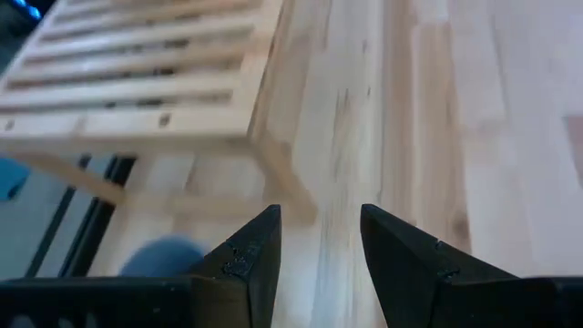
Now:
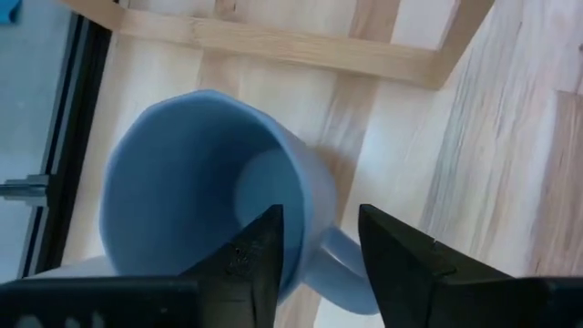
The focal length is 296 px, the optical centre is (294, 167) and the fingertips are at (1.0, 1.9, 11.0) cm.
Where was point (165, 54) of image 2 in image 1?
[150, 218]
